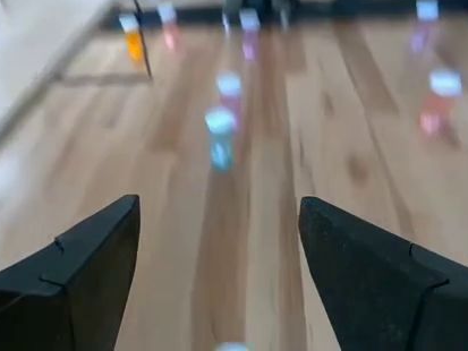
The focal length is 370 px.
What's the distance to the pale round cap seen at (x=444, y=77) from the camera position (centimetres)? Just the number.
38.2
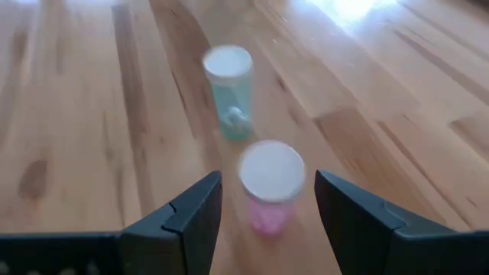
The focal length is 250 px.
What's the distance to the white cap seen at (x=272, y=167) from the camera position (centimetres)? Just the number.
10.0
